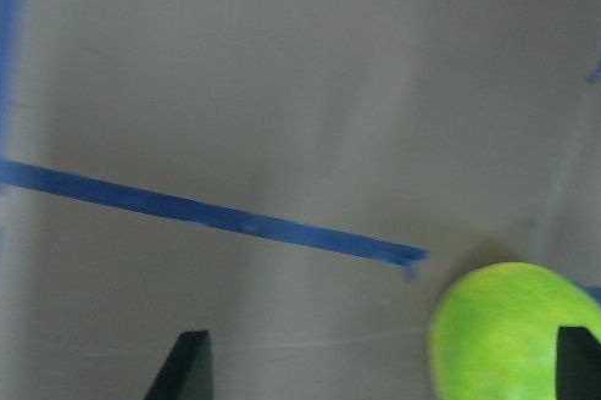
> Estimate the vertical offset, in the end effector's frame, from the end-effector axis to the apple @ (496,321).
0.025 m down
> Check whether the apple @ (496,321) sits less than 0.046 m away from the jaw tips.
no
